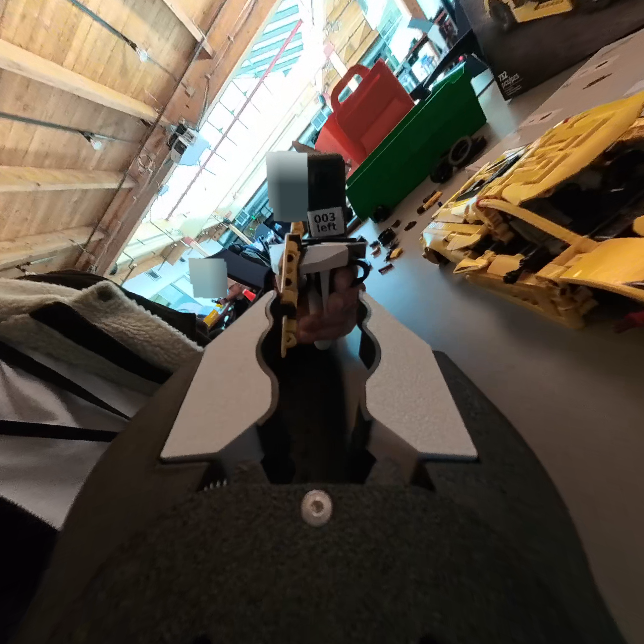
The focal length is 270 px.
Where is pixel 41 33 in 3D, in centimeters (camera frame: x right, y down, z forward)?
(-254.5, -261.5, 245.1)

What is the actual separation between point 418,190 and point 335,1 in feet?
21.890

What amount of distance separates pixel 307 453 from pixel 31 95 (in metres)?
4.547

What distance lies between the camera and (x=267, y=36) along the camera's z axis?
452.5 cm

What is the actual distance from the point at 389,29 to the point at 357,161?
5281 millimetres

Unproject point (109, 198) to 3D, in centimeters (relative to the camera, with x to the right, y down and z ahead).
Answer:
(-370.1, -215.6, 471.3)

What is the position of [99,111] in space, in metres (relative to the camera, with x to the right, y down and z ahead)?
(-2.861, -2.701, 3.473)

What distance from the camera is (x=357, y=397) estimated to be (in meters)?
0.256

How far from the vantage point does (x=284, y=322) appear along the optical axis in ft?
0.503

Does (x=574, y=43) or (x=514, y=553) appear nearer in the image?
(x=514, y=553)

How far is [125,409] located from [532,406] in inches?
14.79

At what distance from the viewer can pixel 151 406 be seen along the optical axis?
0.241 ft

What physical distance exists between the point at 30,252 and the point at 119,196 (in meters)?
1.622

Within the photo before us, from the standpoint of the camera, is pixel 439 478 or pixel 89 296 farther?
pixel 89 296

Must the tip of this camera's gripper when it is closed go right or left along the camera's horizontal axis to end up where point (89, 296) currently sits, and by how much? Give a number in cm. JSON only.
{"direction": "left", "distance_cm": 26.7}

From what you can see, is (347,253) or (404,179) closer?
(347,253)

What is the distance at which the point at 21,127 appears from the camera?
9.474 ft

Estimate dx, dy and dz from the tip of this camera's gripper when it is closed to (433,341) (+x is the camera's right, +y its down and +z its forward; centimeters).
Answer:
(9.5, 3.2, 7.8)

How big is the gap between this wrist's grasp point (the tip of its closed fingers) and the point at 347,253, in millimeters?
77

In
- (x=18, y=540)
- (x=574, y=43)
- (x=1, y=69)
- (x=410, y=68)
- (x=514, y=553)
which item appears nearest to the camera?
(x=514, y=553)

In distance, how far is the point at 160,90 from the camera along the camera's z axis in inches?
155.57

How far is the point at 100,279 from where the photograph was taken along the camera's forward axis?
37.8 centimetres

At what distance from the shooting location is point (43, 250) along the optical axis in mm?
3946

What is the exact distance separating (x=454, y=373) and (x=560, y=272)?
0.310 ft

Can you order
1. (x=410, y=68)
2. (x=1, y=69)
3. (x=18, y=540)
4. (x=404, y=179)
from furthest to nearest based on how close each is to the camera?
(x=410, y=68), (x=1, y=69), (x=404, y=179), (x=18, y=540)

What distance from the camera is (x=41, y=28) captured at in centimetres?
241.6

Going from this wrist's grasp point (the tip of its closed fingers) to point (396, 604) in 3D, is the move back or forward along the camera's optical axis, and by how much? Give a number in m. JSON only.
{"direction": "back", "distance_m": 0.113}
